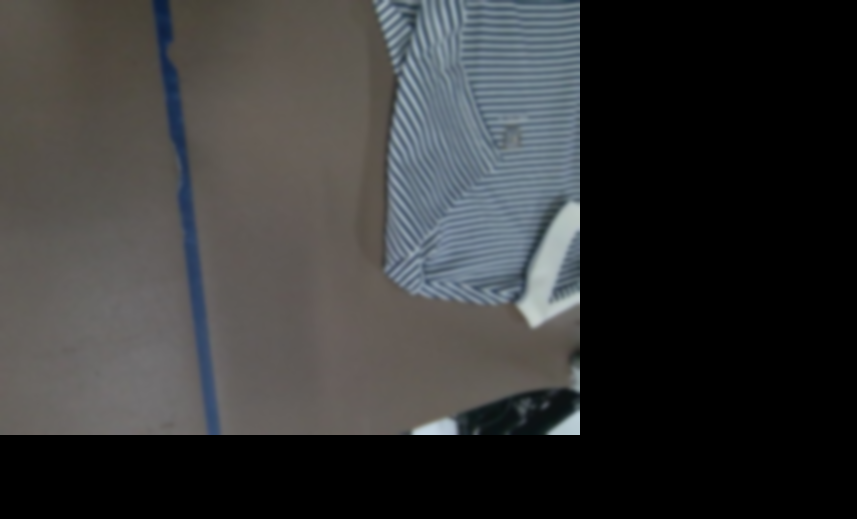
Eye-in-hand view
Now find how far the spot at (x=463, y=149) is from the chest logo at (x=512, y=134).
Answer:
That's roughly 2.1in.
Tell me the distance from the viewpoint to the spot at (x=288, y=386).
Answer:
I'd say 13.9in.
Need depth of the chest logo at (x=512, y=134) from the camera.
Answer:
Approximately 14.5in.
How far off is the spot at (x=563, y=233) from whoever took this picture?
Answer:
The camera is 15.8in from the spot at (x=563, y=233).
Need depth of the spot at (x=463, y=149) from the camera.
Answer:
Around 14.1in.
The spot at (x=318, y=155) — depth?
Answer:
Roughly 12.6in from the viewpoint.
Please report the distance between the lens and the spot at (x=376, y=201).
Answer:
Around 13.6in.
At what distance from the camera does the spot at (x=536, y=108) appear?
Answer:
14.6in from the camera.
